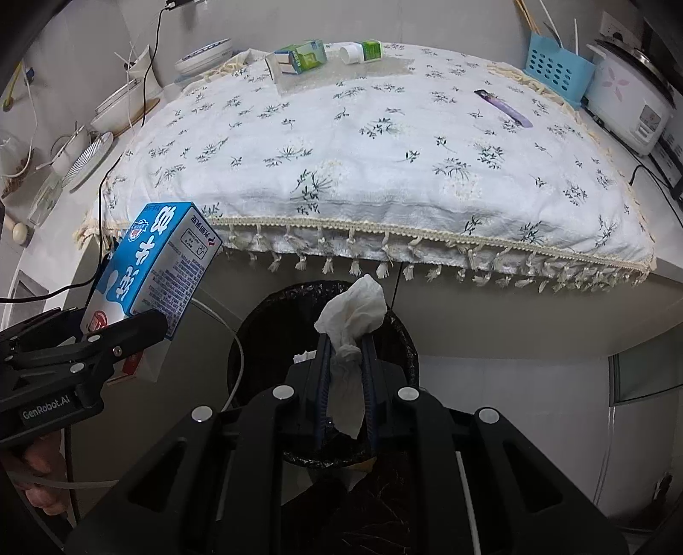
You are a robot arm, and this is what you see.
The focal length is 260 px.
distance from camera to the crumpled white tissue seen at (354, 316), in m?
Its depth is about 0.123 meters.
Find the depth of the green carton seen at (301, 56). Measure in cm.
The camera is 31.7 centimeters from the green carton seen at (301, 56).
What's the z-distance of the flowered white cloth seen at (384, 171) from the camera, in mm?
Approximately 207 millimeters.
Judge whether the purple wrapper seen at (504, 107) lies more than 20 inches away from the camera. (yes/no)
No
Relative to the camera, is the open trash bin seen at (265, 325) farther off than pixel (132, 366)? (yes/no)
Yes
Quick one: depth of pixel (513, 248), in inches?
Pixel (513, 248) sits about 8.7 inches away.
